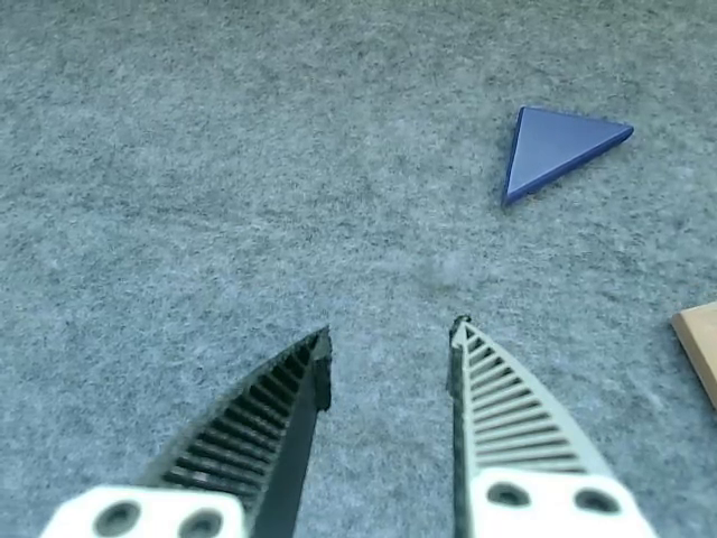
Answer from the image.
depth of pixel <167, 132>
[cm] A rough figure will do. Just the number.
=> 24
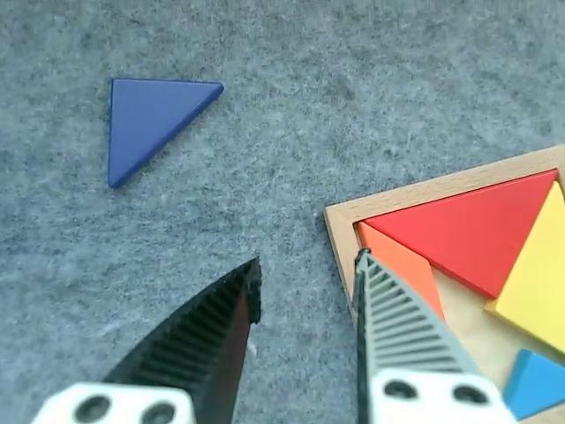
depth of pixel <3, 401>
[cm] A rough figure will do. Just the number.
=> 16
